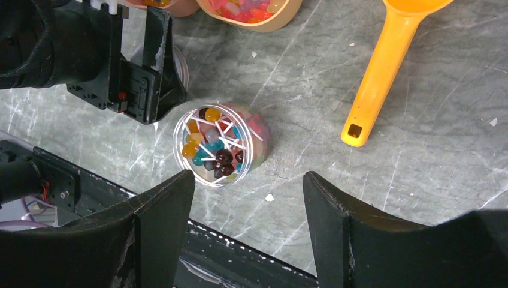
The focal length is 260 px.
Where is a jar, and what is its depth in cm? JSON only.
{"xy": [221, 135], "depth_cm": 24.8}
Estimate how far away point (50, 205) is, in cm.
45.9
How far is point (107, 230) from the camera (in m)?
0.066
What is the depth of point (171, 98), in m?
0.282
